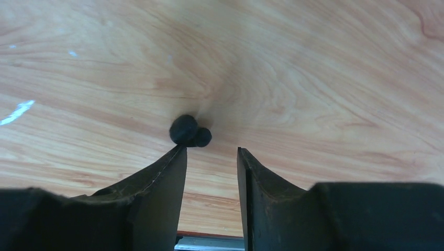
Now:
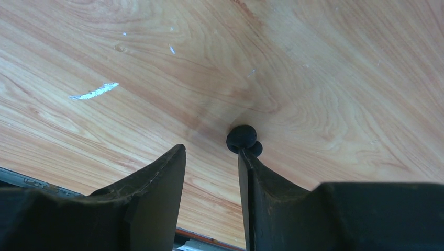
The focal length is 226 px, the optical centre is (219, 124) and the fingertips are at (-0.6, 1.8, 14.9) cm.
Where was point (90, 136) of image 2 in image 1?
[31, 160]
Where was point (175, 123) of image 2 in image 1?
[111, 129]
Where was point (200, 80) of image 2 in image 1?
[117, 79]
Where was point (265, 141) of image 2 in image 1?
[212, 128]
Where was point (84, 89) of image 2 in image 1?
[1, 114]
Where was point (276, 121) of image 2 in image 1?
[215, 104]
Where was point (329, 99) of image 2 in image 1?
[263, 70]
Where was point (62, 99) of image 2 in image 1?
out of view
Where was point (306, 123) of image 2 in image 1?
[249, 100]
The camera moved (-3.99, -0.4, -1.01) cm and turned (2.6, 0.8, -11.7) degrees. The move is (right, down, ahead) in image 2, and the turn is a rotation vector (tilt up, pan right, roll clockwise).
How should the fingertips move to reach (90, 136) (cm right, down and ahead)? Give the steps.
In image 1: (31, 160)
Lens distortion: small
Corrected for the turn = (31, 160) rotated by (-2.6, -0.8, 11.7) degrees = (20, 131)
Parallax in x = 20 - 90 = -70 px
Pixels from centre = 20 - 219 = -199 px
Depth = (focal length * move right - pixels from centre * move ahead) / parallax = (226 * (-3.99) - (-199) * (-1.01)) / (-70) = (-901.74 - 200.99) / (-70) = -1102.73 / (-70) = 15.8 cm
Right of the camera: about -9.2 cm
Down from the camera: about 0.9 cm
From the fingertips = (right, down, depth) - fingertips = (-9.2, 0.9, 15.8) - (-0.6, 1.8, 14.9) = (-8.6, -0.9, 0.9) cm
Would closing now pinch that exact spot? no
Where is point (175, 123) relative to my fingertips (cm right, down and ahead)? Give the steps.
In image 1: (111, 129)
Lens distortion: small
Corrected for the turn = (111, 129) rotated by (-2.6, -0.8, 11.7) degrees = (107, 117)
Parallax in x = 107 - 175 = -68 px
Pixels from centre = 107 - 219 = -112 px
Depth = (focal length * move right - pixels from centre * move ahead) / parallax = (226 * (-3.99) - (-112) * (-1.01)) / (-68) = (-901.74 - 113.12) / (-68) = -1014.86 / (-68) = 14.9 cm
Right of the camera = (x - centre x) * depth / focal length = (175 - 219) * 14.9 / 226 = -2.9 cm
Down from the camera = (y - centre y) * depth / focal length = (123 - 124) * 14.9 / 226 = -0.1 cm
From the fingertips = (right, down, depth) - fingertips = (-2.9, -0.1, 14.9) - (-0.6, 1.8, 14.9) = (-2.3, -1.9, 0.0) cm
Would closing now pinch that exact spot? maybe
